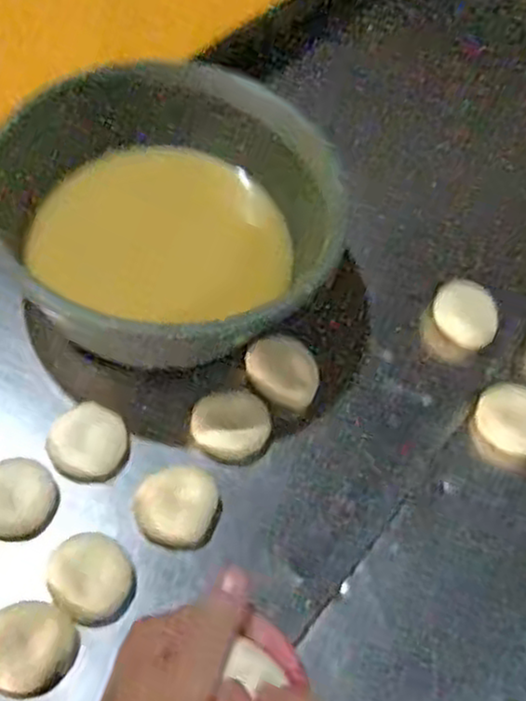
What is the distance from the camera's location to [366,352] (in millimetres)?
698

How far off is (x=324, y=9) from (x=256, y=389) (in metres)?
0.443

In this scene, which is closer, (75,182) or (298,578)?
(298,578)

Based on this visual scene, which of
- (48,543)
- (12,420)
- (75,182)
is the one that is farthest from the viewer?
(75,182)

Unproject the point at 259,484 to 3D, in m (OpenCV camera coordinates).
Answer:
(-0.004, 0.109, 0.613)

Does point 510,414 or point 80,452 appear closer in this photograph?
point 80,452

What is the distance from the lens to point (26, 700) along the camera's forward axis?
1.597 ft

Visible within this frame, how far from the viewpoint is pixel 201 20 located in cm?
112.8

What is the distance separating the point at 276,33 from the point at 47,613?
0.629 m

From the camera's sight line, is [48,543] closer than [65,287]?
Yes

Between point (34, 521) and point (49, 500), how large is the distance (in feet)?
0.068

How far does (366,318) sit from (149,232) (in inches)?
8.67

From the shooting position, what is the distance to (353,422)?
66.2 centimetres

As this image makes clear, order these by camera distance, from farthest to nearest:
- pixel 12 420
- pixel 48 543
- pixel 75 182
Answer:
pixel 75 182, pixel 12 420, pixel 48 543

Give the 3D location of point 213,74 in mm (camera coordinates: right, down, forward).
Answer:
(-48, -263, 716)

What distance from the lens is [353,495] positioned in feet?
2.070

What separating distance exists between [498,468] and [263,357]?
21.8 centimetres

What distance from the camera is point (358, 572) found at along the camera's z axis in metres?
0.599

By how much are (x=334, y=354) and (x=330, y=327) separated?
0.085 feet

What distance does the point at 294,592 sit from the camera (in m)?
0.574

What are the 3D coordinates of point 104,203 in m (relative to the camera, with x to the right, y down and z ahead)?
(-0.151, -0.141, 0.699)

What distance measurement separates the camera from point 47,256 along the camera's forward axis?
69.6 cm

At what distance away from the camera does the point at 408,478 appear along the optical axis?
25.59 inches
